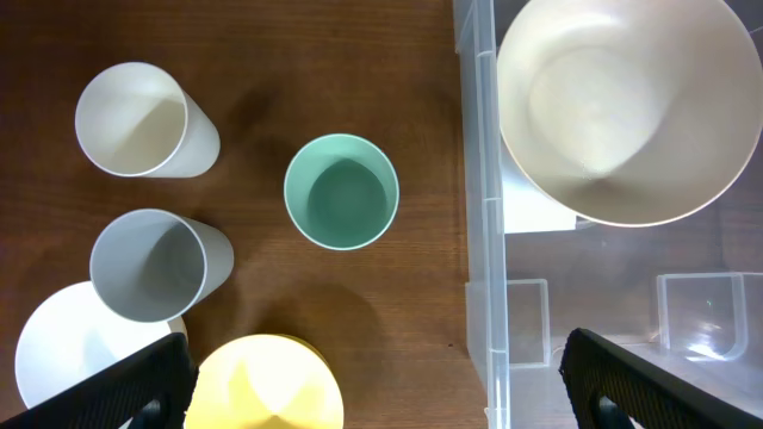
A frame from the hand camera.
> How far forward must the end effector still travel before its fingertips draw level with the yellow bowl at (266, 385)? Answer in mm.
162 mm
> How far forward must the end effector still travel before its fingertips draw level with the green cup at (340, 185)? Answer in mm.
242 mm
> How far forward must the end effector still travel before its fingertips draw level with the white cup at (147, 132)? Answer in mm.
246 mm
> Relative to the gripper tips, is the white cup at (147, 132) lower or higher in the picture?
Higher
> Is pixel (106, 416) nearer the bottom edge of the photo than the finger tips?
Yes
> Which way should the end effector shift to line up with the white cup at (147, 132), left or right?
Left
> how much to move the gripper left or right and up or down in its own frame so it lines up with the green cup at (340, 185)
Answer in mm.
36 mm to the left; 52 mm down
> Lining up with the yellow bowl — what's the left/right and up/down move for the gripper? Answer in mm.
100 mm to the left; 205 mm down
